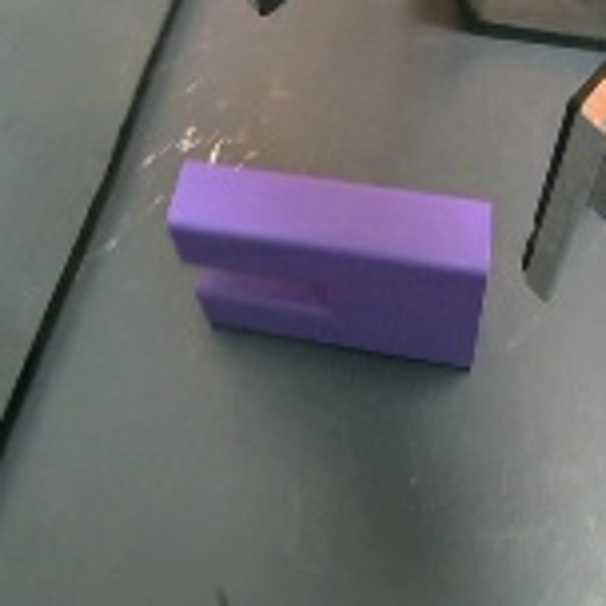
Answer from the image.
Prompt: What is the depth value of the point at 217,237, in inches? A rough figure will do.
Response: 8 inches.

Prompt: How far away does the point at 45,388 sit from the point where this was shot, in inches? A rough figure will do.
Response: 10 inches.

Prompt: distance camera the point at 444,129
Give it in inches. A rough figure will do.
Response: 10 inches.

